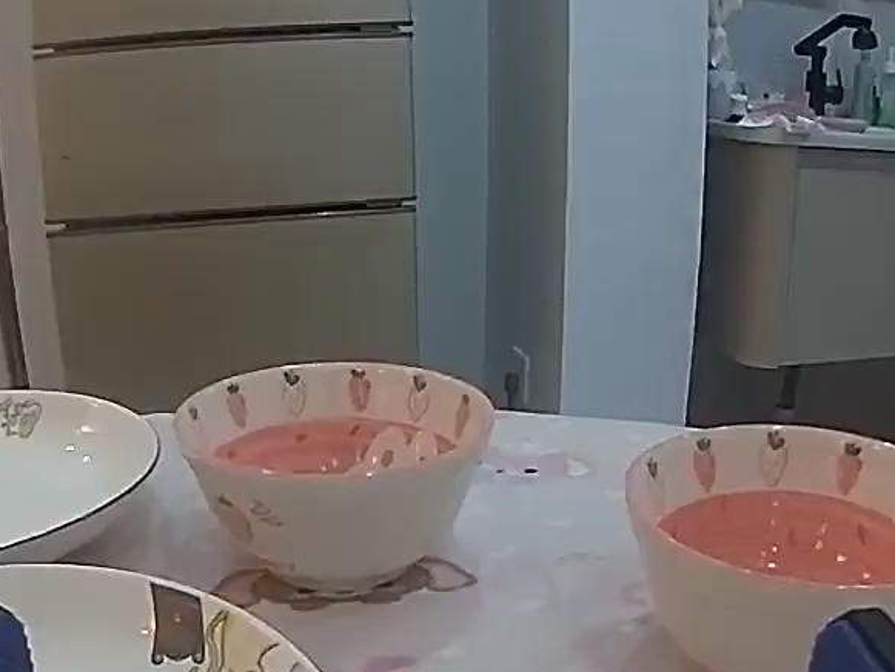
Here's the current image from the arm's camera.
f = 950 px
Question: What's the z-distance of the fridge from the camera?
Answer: 1.199 metres

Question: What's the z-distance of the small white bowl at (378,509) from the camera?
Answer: 0.311 metres

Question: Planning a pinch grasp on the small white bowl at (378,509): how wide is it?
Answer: 0.094 metres

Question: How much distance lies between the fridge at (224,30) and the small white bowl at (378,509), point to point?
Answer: 1.032 metres

